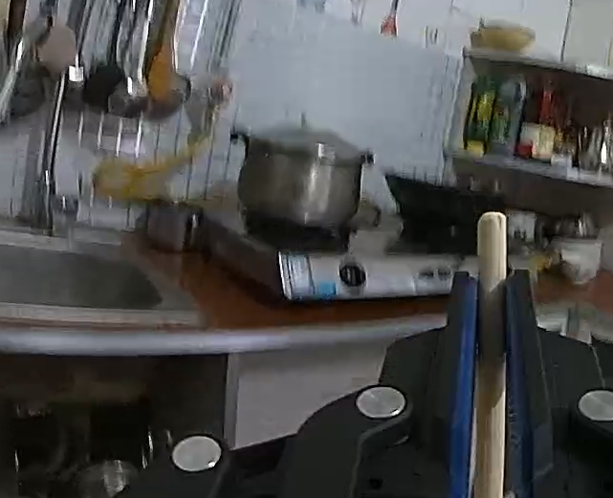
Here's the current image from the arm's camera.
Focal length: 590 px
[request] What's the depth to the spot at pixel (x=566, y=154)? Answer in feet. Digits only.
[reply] 5.5
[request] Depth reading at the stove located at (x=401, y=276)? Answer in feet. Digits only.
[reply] 3.6
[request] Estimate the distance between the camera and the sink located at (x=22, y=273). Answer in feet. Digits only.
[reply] 2.9
